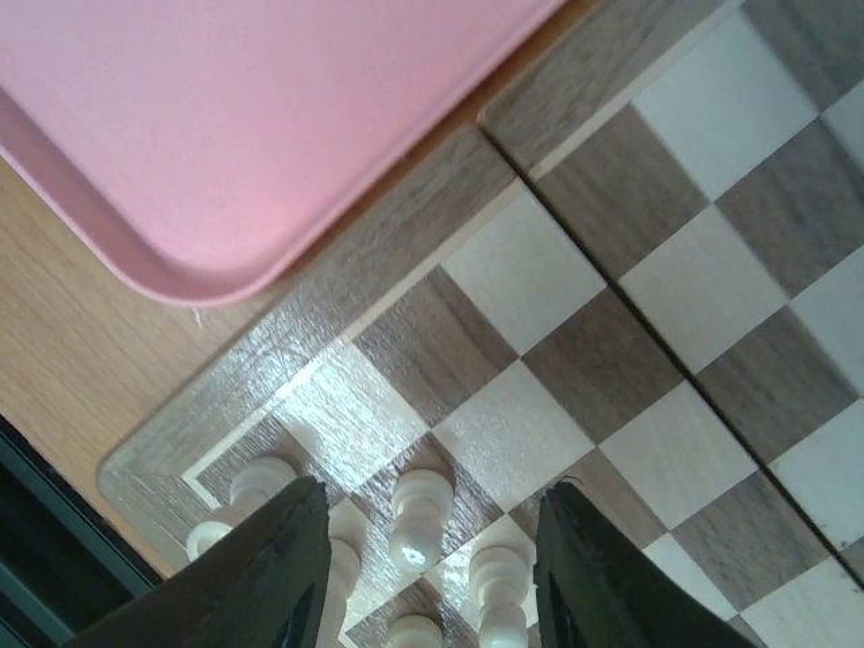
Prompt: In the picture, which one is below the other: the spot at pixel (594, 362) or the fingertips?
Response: The fingertips

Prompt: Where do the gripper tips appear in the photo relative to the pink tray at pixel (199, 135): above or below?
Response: Below

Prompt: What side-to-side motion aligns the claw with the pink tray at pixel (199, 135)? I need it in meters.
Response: Left: 0.070m

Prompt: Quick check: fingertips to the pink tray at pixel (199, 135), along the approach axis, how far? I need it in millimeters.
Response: 88mm

